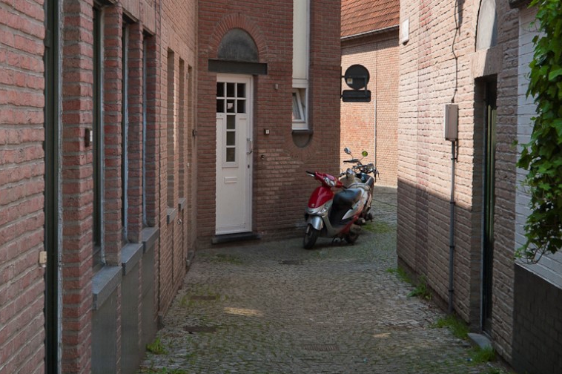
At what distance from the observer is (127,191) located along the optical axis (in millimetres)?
7376

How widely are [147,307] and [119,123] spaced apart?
2.14 m

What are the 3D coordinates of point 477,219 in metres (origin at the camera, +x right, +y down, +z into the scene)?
(1.83, 0.30, 8.81)

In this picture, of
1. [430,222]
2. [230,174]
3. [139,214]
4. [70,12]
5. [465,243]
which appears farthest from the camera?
[230,174]

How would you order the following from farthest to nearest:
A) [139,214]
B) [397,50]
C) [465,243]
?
[397,50]
[465,243]
[139,214]

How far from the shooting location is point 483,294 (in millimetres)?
8725

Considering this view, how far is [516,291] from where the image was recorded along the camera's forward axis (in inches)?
284

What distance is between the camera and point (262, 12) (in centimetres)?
1512

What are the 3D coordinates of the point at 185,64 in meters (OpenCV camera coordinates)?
(-1.27, -1.63, 12.24)

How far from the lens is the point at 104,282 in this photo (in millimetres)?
5541

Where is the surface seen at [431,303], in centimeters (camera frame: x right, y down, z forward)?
(166, 129, 1049)

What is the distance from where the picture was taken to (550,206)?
548cm

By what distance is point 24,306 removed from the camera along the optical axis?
3746 mm

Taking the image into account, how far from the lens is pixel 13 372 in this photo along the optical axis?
358 cm

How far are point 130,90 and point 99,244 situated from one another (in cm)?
172

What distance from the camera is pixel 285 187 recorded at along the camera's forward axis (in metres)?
15.9

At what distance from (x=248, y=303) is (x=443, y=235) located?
89.7 inches

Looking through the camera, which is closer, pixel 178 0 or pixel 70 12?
pixel 70 12

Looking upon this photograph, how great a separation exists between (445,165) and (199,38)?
559 centimetres

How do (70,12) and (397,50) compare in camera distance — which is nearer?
(70,12)

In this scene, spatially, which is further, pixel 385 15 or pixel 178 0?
pixel 385 15

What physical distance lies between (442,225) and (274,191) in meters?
5.88

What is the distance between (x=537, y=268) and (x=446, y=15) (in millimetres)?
4149
